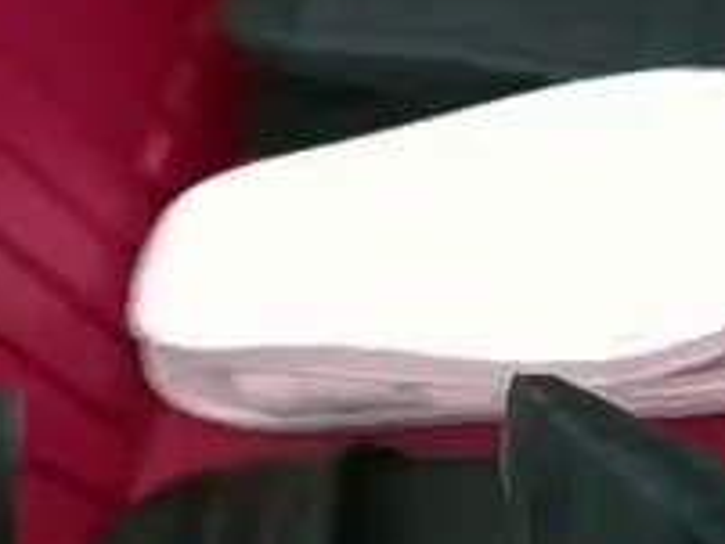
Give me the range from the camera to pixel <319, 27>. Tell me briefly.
Measured from the camera, pixel <319, 27> is 43.3cm away.

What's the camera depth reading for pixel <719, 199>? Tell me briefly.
The camera's distance to pixel <719, 199> comes out to 36.3cm.

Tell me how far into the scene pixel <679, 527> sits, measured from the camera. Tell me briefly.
The depth of pixel <679, 527> is 8.1cm.

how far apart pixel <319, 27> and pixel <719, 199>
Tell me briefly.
Taking depth into account, pixel <319, 27> and pixel <719, 199> are 15.4cm apart.

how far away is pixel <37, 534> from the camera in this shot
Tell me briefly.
The depth of pixel <37, 534> is 43.6cm.

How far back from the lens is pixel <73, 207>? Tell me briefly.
Measured from the camera, pixel <73, 207> is 44.7cm away.

